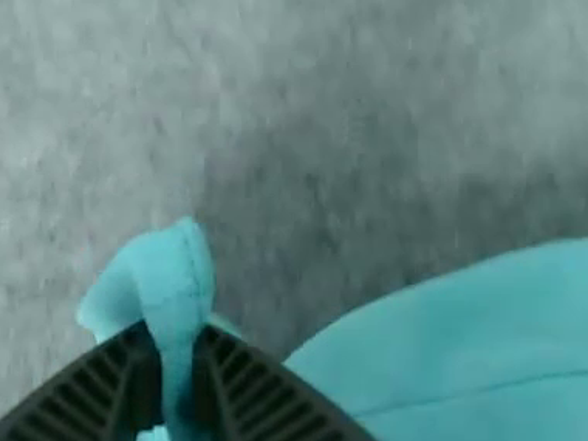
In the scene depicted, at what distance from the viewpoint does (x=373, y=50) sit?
27.9 cm

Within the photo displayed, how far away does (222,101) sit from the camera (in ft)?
0.890

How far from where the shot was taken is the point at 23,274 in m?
0.251

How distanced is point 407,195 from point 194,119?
0.281ft

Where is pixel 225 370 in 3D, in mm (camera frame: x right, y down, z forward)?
(-12, 25, 117)

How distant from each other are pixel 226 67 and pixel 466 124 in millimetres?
94

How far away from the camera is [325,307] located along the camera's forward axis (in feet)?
0.829

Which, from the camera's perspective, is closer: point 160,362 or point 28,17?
point 160,362

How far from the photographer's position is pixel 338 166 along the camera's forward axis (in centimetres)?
26.6

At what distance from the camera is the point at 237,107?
0.271 metres

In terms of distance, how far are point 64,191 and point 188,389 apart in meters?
0.155

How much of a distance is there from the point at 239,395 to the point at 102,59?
0.654 feet

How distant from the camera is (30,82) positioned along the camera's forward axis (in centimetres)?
27.1

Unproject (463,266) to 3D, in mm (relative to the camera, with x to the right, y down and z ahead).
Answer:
(60, 17, 258)

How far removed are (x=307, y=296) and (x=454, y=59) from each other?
0.108 m

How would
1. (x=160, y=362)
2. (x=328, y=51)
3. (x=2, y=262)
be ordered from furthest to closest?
(x=328, y=51), (x=2, y=262), (x=160, y=362)

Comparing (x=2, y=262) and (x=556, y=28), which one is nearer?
(x=2, y=262)

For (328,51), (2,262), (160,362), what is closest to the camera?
(160,362)

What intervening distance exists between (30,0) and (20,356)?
14.5 cm

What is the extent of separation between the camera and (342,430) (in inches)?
3.89

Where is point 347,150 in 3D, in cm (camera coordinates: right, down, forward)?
(2.0, -2.6, 26.8)

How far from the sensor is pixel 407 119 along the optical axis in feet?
0.891

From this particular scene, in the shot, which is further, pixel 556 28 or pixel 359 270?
pixel 556 28
